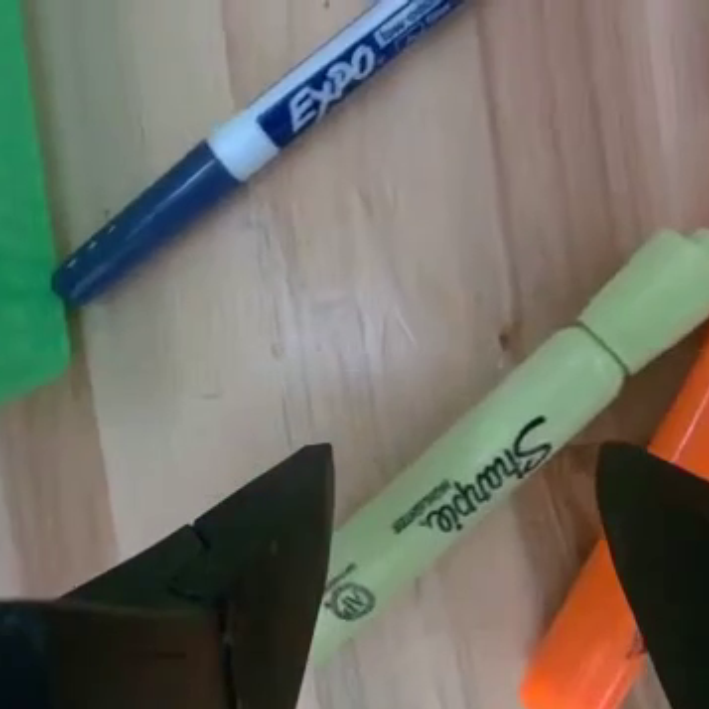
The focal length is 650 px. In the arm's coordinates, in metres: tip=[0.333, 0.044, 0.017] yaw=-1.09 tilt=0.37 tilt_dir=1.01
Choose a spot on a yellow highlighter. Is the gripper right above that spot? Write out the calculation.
Yellow highlighter: at (499, 441)
Spot straight below the gripper: (479, 463)
Gap right in the image ≈ 0.003 m
Gap up in the image ≈ 0.004 m
Image right, in the arm's axes = (cos(yaw), sin(yaw)) = (cos(-1.09), sin(-1.09)) = (0.462, -0.887)
Image up, in the arm's axes = (-sin(yaw), cos(yaw)) = (0.887, 0.462)
Move = gap right × image right + gap up × image up = 0.003 × (0.462, -0.887) + 0.004 × (0.887, 0.462) = (0.005, -0.001) m
Goal = tip + move = (0.333, 0.044) + (0.005, -0.001) = (0.338, 0.043) m
Length of the move = √(0.005² + (-0.001)²) = 0.005 m
Lined up (within 0.02 m)? 0.005 < 0.02, so yes
